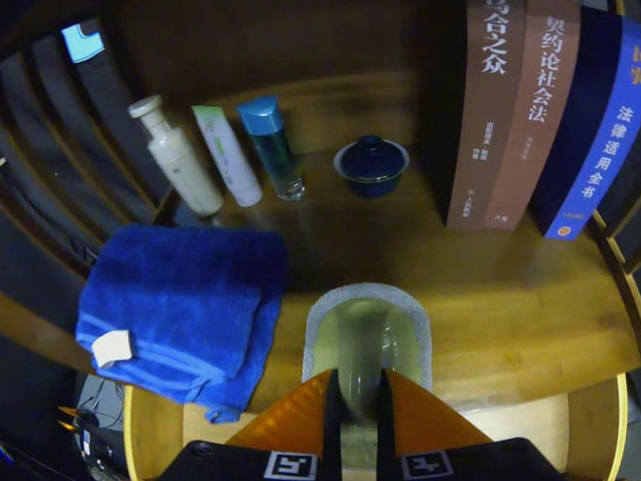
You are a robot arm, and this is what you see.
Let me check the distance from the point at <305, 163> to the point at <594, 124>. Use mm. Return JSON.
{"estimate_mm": 333}
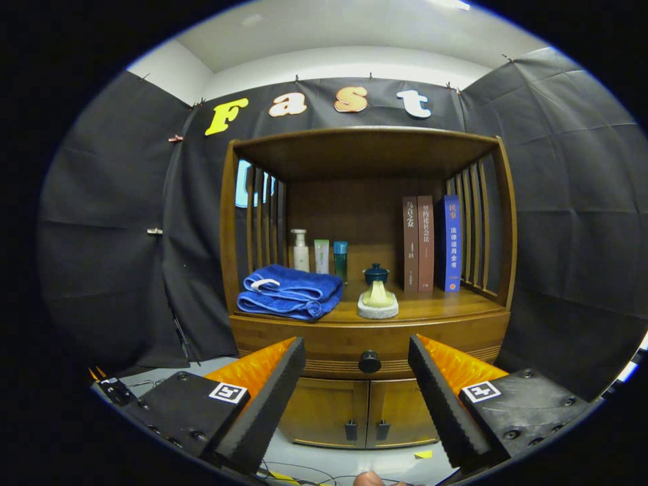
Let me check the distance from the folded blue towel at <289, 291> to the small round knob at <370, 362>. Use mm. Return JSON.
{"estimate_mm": 202}
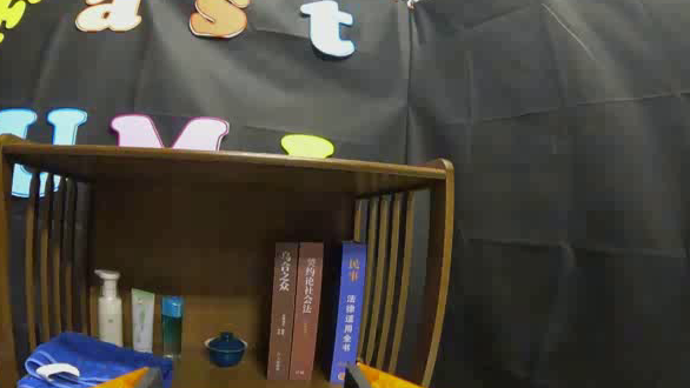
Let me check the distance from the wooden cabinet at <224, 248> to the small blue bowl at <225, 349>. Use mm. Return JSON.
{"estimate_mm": 225}
